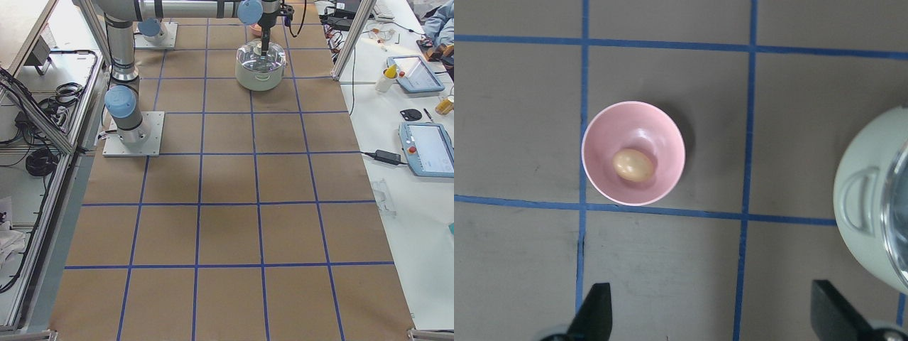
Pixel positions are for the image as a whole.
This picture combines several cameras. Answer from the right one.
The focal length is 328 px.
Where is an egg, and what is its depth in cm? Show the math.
Position in the image: (632, 163)
Edge pixels: (613, 156), (652, 175)
Apparent span = √((652 − 613)² + (175 − 156)²) = 43 px
Physical span ≈ 6.3 cm
Depth = focal length × physical span ÷ apparent span = 328 × 6.3 ÷ 43 = 48.1 cm
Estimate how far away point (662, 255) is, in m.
0.490
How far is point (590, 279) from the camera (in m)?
0.495
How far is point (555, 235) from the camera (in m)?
0.493
